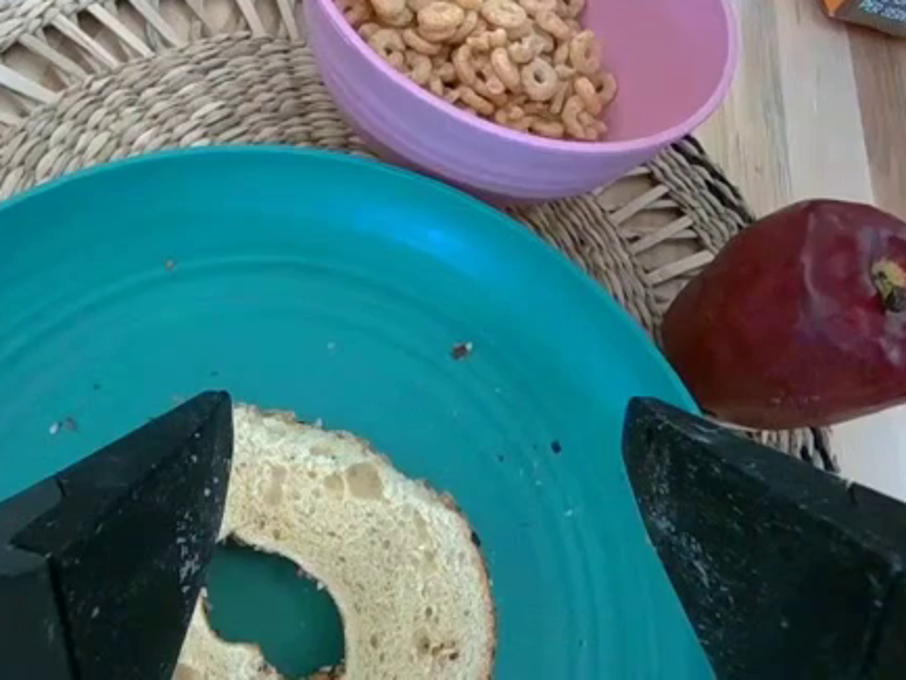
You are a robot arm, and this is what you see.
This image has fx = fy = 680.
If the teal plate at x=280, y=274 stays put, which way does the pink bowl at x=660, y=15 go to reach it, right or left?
left

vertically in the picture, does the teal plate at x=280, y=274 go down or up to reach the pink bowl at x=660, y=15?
up

